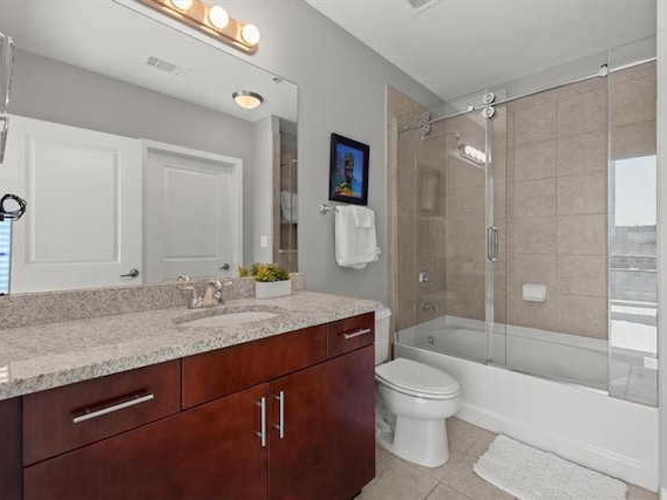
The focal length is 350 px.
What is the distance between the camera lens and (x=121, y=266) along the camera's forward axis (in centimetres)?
135

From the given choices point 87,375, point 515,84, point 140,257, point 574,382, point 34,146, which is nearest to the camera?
point 87,375

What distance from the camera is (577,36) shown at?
2278 millimetres

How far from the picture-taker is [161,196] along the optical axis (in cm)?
147

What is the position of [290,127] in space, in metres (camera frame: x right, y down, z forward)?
(-0.23, -0.67, 1.90)

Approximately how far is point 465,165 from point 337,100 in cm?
115

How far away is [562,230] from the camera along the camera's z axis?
2579mm

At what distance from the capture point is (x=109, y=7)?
1.35m

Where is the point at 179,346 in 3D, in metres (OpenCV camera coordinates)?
(-0.39, 0.25, 0.90)

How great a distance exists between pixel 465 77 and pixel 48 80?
9.15 ft

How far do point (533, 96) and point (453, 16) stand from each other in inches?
33.1

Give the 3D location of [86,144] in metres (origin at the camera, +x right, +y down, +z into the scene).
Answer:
(-0.89, -0.38, 1.28)

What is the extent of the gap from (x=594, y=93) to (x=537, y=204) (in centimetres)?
82

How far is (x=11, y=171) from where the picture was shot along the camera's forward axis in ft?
3.77

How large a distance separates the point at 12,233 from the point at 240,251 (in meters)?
0.81

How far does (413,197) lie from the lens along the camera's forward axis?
2806 millimetres

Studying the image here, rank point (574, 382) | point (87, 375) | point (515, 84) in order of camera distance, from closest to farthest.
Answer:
point (87, 375) < point (574, 382) < point (515, 84)

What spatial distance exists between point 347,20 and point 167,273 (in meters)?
1.85

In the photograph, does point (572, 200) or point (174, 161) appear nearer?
point (174, 161)

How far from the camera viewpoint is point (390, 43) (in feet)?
7.80

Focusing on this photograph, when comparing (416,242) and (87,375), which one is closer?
(87,375)

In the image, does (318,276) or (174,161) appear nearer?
(174,161)

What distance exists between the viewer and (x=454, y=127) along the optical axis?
8.64 feet
